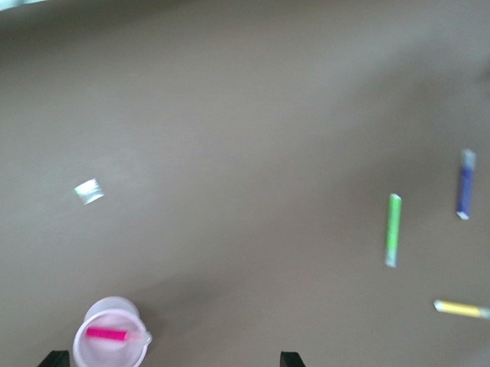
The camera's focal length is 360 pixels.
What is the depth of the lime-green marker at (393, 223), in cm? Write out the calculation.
Actual size ≈ 13.5 cm
Edge pixels: (390, 266), (396, 194)
Size in pixels = √((396 − 390)² + (266 − 194)²) = 72 px
Depth = focal length × actual size / size in pixels = 360 × 13.5 / 72 = 67.5 cm
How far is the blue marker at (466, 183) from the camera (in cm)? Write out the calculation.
Actual size ≈ 13.8 cm
Edge pixels: (463, 218), (469, 150)
Size in pixels = √((469 − 463)² + (218 − 150)²) = 68 px
Depth = focal length × actual size / size in pixels = 360 × 13.8 / 68 = 73.1 cm
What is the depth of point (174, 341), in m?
0.57
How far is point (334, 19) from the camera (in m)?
0.63
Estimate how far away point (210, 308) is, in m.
0.58
